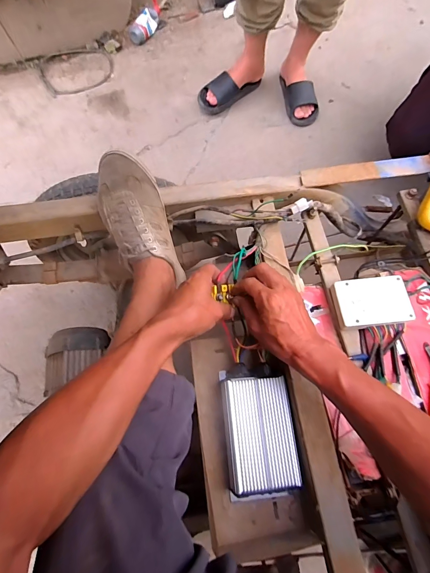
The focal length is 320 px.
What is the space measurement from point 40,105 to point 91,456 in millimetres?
1438

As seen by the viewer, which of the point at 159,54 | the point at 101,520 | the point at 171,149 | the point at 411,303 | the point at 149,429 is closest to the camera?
the point at 101,520

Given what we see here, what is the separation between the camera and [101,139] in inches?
46.64

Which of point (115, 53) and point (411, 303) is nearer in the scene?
point (411, 303)

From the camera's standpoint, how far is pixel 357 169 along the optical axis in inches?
23.57

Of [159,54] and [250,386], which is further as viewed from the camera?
[159,54]

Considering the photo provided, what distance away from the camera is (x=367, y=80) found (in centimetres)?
123.4

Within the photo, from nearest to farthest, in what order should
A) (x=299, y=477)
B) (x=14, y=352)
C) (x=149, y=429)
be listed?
1. (x=149, y=429)
2. (x=299, y=477)
3. (x=14, y=352)

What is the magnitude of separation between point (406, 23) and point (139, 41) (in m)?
1.104

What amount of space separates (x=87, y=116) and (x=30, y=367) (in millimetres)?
936

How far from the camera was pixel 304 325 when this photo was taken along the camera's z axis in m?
0.416

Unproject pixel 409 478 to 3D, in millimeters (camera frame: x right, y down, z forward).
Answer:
(191, 189, 313)

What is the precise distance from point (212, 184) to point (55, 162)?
0.873 m

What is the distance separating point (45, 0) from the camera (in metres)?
1.135

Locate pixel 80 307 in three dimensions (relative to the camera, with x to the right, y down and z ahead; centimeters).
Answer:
(-42.4, 6.6, 100.8)

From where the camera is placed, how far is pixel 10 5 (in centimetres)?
112.7

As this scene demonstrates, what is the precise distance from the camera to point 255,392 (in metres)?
0.476

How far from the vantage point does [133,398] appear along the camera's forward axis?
1.021ft

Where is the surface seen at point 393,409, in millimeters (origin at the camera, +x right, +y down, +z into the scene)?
(188, 129, 334)

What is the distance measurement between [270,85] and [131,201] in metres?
1.013

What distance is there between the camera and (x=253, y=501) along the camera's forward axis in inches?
18.31

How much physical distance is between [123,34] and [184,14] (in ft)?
0.908
